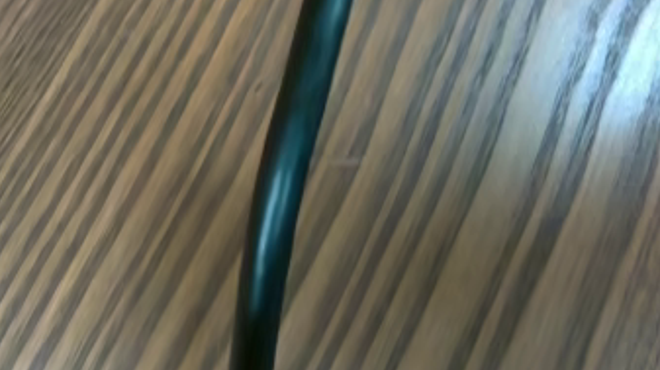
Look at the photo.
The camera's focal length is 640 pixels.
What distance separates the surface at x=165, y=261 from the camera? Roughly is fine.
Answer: Roughly 15 centimeters
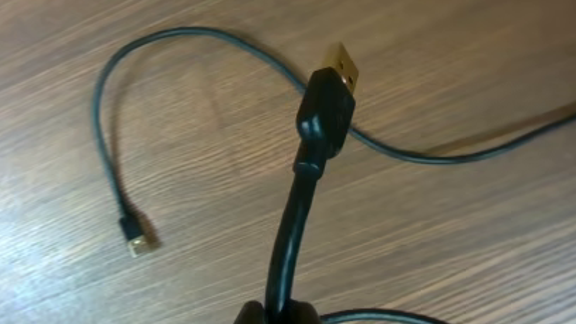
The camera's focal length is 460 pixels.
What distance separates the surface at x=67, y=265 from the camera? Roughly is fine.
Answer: Roughly 35 centimeters
